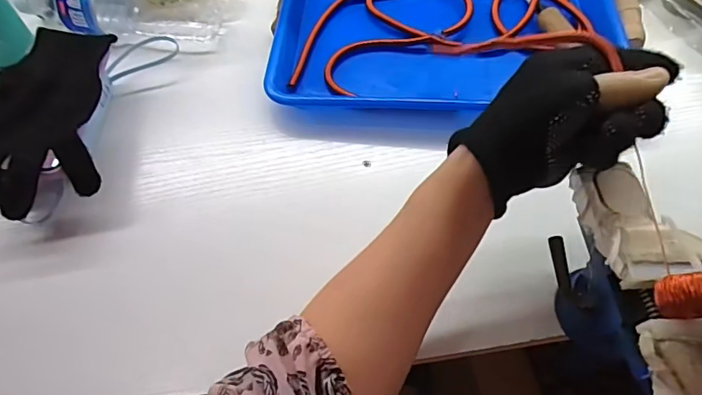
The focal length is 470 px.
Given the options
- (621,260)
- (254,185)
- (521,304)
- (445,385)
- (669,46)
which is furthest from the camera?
(445,385)

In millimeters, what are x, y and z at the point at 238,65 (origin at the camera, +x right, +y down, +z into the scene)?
(-130, -152, 526)

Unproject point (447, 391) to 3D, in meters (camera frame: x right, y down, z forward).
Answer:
(0.189, 0.387, 0.957)

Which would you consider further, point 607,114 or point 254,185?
point 254,185

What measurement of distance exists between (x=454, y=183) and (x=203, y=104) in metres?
0.323

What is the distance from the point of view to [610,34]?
46.6 cm

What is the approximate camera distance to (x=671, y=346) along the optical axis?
0.804ft

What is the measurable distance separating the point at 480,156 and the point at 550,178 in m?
0.055

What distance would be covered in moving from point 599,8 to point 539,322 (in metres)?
0.339

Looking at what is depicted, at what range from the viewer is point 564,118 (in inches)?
10.93

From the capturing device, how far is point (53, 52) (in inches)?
16.02

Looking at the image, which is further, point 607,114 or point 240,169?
point 240,169

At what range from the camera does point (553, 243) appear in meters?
0.334

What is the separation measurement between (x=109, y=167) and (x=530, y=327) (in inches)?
14.23

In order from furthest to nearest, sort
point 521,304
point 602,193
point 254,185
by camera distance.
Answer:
point 254,185 > point 521,304 > point 602,193

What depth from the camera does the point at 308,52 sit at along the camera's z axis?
0.478 metres

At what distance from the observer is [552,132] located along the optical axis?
0.281 m

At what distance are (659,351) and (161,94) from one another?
0.449 metres

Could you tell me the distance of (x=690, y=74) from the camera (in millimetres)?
480

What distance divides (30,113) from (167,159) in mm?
117

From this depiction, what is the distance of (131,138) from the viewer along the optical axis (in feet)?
1.397

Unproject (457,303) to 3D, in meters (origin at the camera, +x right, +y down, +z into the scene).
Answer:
(0.074, 0.075, 0.337)
